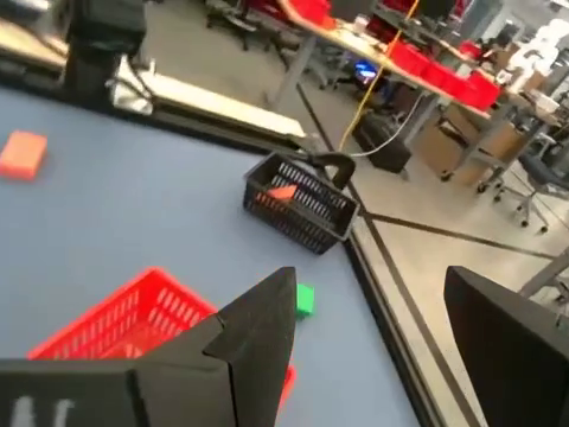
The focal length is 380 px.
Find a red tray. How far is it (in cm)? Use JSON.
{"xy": [154, 308], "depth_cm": 32.6}
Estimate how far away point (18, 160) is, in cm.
37.9
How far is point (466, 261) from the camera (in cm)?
259.7
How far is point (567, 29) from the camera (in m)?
2.869
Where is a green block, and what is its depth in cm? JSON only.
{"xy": [306, 291], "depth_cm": 43.3}
